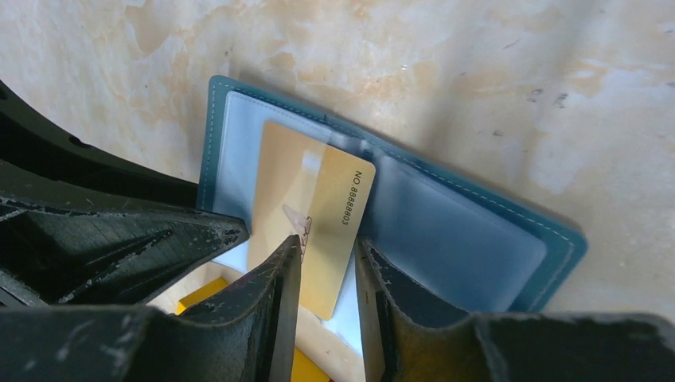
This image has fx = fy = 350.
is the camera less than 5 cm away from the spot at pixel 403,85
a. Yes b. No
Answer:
b
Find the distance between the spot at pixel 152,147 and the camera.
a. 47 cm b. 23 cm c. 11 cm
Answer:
b
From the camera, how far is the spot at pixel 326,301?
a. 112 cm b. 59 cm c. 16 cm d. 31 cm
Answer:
c
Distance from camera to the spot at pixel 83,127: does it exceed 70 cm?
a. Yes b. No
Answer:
b
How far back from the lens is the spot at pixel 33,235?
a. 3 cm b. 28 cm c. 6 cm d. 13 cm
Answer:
d
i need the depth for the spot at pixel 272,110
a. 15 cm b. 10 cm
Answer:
a
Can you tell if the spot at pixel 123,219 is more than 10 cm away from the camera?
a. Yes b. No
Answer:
a
